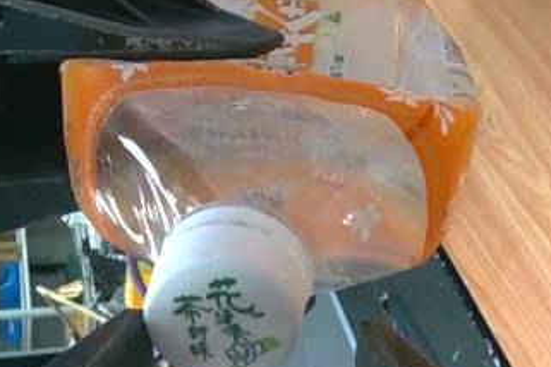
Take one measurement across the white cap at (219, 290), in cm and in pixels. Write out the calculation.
Actual size ≈ 2.8 cm
Endpoints: (153, 272), (303, 315)
Apparent size = √((303 − 153)² + (315 − 272)²) = 156 px
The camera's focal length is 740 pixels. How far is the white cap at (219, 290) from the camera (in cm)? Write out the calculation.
Distance from the camera = focal length × actual size ÷ apparent size = 740 × 2.8 ÷ 156 = 13.3 cm
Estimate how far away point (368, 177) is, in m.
0.17
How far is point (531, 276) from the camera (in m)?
0.36
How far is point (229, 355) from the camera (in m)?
0.14
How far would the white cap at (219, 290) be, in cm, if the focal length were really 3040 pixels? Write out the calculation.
Distance from the camera = focal length × actual size ÷ apparent size = 3040 × 2.8 ÷ 156 = 54.6 cm
